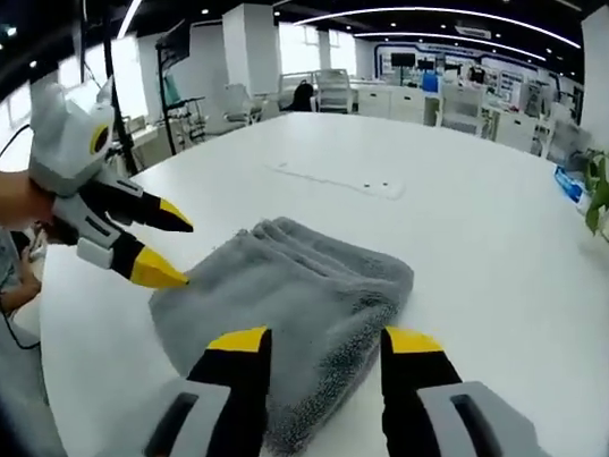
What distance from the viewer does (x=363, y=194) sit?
0.375 metres

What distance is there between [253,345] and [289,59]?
6.042m

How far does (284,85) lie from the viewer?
2.659m

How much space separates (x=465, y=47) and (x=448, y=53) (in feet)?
1.979

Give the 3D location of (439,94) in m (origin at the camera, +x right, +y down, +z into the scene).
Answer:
(1.415, -1.429, 1.969)

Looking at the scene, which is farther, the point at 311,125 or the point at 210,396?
the point at 311,125

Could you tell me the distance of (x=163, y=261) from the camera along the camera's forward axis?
17.8 centimetres

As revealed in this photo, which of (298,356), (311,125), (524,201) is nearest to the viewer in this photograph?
(298,356)

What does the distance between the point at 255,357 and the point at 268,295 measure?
0.402 feet

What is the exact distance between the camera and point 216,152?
0.675 m

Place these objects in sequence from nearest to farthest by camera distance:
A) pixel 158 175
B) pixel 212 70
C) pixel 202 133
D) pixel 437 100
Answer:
pixel 158 175
pixel 437 100
pixel 202 133
pixel 212 70

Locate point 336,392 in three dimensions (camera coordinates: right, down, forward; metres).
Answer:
(0.019, 0.110, 0.132)

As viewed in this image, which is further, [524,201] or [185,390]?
[524,201]

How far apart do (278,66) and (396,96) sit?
290.2 cm

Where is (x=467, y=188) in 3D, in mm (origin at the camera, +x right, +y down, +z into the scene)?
(300, -73, 366)

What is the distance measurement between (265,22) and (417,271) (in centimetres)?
500.3

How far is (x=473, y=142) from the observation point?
0.609 meters

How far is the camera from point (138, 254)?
16.1cm

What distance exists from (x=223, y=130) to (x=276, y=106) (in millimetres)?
763

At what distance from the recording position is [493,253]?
9.18 inches

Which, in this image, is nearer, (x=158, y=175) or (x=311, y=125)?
(x=158, y=175)

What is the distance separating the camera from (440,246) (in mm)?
258

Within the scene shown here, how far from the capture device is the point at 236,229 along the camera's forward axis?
33.0 cm
